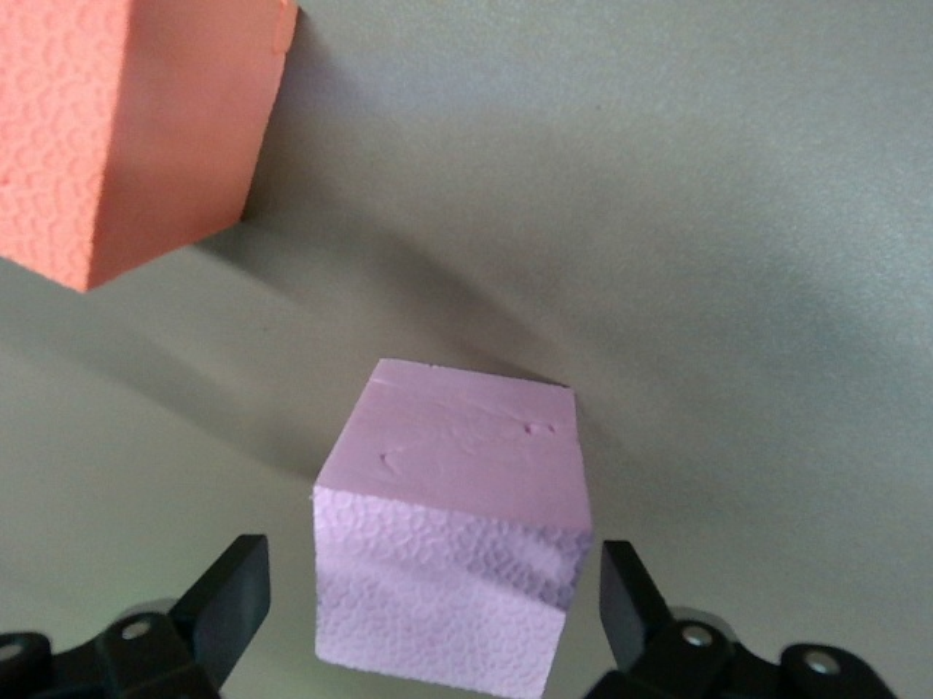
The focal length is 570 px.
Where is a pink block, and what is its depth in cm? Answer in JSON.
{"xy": [455, 524], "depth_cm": 11.9}
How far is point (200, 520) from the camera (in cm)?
21.4
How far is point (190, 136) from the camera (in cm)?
11.4
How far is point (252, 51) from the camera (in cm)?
12.2
